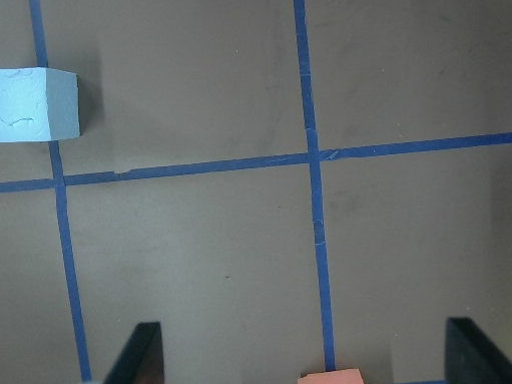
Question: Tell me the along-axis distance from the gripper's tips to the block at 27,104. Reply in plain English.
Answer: Something like 23.1 cm.

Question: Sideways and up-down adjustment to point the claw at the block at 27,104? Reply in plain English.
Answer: Adjust 20.8 cm to the left and 8.0 cm up.

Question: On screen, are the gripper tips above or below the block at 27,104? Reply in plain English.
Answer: In the photo, the gripper tips are below the block at 27,104.

